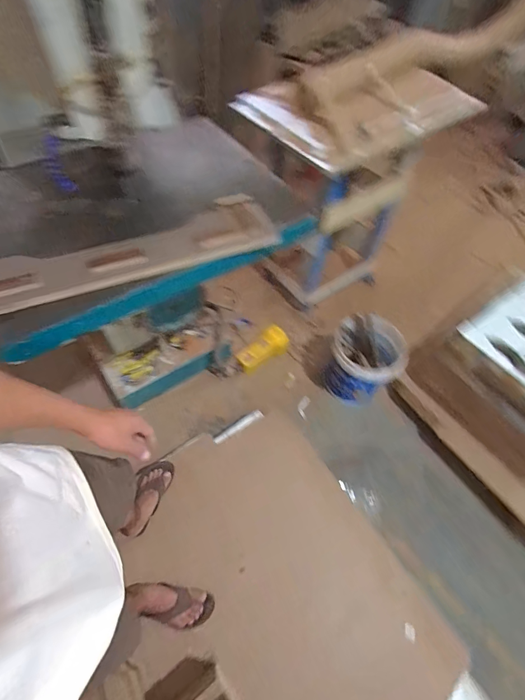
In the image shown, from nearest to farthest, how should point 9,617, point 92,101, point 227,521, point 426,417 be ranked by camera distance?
point 9,617 → point 92,101 → point 227,521 → point 426,417

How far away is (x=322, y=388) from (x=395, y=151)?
3.210ft

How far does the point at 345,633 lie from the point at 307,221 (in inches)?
47.68

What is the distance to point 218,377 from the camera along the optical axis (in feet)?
5.412

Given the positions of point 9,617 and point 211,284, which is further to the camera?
point 211,284

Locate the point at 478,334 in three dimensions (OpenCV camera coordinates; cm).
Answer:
(87.3, -6.2, 144.9)

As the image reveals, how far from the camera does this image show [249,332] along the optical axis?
1771 mm

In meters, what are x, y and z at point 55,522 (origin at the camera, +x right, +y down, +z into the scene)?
(-0.239, 0.198, 0.414)

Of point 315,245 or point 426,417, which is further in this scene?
point 315,245

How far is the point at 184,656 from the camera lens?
41.90 inches

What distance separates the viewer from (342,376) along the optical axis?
1506 mm

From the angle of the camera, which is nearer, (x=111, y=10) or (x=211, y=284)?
(x=111, y=10)

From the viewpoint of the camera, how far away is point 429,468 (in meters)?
1.387

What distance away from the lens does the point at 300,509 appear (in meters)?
1.283

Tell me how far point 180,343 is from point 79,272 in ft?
2.826

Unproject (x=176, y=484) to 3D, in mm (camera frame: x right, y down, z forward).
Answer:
(-325, 507, 1358)

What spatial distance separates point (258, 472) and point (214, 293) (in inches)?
33.90

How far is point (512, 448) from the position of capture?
1.376 m

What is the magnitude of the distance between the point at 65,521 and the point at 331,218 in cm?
137.5

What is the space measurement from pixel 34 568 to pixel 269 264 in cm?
160.3

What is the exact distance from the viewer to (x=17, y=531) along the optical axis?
1.073ft

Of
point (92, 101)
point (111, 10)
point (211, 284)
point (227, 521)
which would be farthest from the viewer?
point (211, 284)

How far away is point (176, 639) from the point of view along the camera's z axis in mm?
1097
